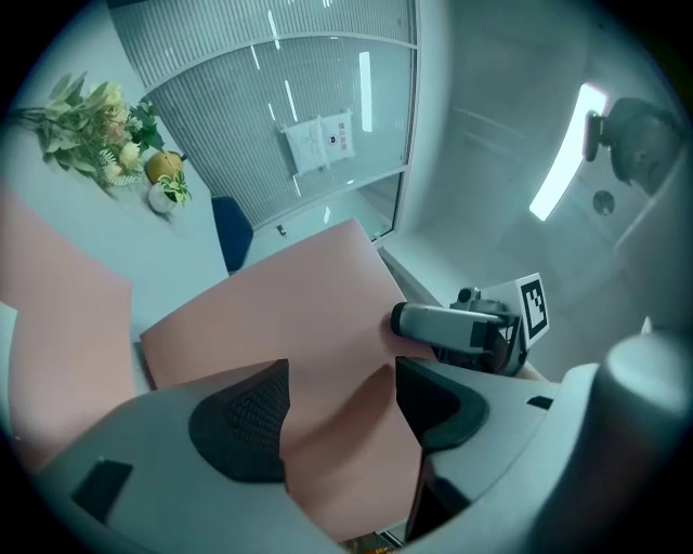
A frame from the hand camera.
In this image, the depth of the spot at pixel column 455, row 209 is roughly 2038 mm.
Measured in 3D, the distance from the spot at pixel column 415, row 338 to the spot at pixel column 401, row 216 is 2268 mm.
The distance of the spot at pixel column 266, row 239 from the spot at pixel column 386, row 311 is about 2336 mm.
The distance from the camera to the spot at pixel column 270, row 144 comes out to 767 mm.
